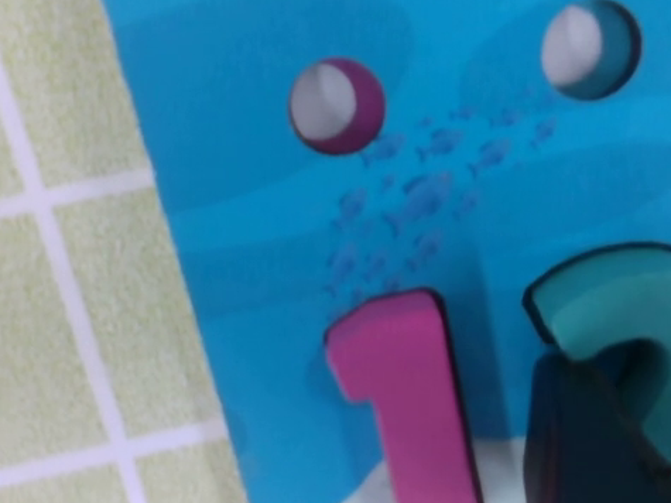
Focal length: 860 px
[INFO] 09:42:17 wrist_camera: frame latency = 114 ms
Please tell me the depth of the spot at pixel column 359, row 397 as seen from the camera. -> That's 11.7 centimetres.
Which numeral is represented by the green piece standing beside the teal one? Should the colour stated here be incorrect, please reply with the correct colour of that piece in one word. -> Pink
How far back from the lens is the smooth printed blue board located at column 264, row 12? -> About 10.8 centimetres.
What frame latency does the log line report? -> The log line reports a frame latency of 114 ms.
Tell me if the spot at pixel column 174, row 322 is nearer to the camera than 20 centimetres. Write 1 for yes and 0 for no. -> 1
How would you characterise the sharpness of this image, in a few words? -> Somewhat soft and blurry.
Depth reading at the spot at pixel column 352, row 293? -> About 11.7 centimetres.
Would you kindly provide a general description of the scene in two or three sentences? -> A blue board printed with an underwater scene, including a group of small fish, lies on a pale surface marked with light grid lines. A pink numeral and part of a teal piece are set into the board, and two round holes are visible near its upper edge. A dark object covers part of the lower right area.
